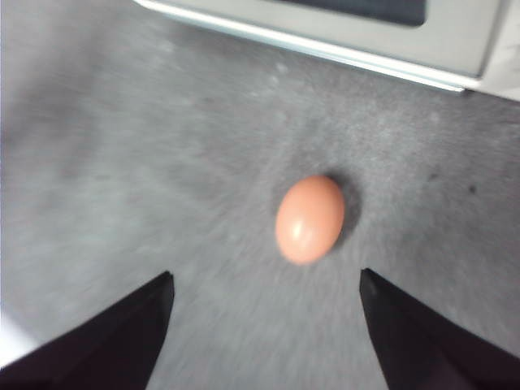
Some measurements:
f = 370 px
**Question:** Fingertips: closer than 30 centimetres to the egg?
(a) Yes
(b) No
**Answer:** (a) Yes

